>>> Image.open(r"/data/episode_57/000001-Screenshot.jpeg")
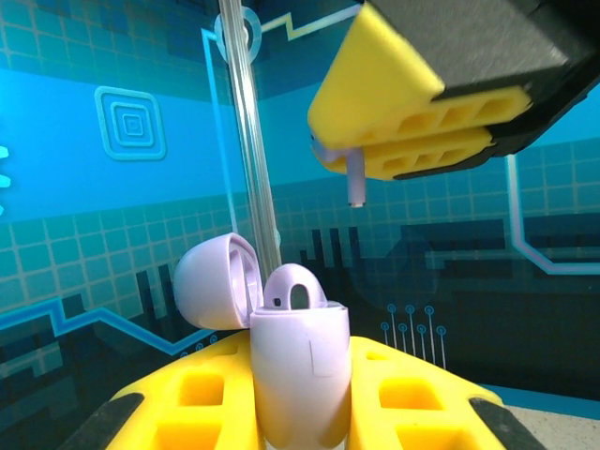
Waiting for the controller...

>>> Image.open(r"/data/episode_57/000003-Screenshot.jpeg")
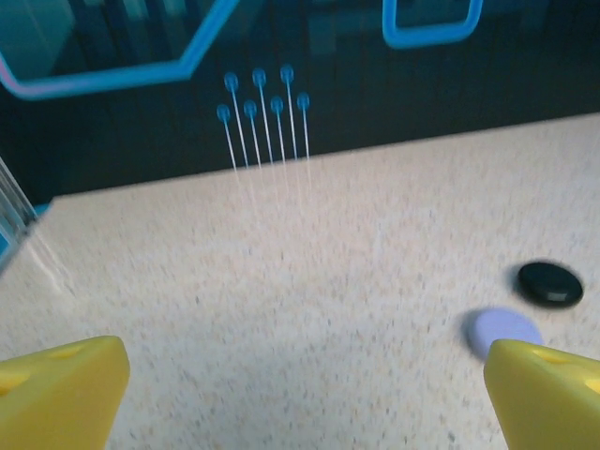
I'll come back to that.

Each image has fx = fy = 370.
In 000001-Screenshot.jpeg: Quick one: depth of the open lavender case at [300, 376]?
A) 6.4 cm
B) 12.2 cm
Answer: A)
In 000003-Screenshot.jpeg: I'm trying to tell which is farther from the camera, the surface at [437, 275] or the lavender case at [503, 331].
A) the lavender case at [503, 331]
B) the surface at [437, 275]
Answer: B)
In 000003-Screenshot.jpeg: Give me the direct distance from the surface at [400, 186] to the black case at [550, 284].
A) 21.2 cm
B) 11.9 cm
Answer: A)
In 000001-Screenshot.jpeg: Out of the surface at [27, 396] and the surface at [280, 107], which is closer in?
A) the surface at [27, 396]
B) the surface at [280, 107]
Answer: A)
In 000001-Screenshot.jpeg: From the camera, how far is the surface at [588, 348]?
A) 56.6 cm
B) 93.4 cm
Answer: A)
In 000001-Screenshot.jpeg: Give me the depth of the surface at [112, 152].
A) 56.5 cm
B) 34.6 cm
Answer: A)
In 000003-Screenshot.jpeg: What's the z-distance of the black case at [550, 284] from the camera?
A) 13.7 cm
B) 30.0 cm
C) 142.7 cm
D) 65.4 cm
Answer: B)
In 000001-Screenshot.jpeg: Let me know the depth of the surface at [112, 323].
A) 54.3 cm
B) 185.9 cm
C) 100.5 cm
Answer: A)
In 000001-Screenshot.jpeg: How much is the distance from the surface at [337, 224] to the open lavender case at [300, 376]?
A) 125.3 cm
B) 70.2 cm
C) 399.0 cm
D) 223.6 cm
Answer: B)
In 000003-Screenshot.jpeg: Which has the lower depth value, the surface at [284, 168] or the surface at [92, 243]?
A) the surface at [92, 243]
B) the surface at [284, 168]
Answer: A)
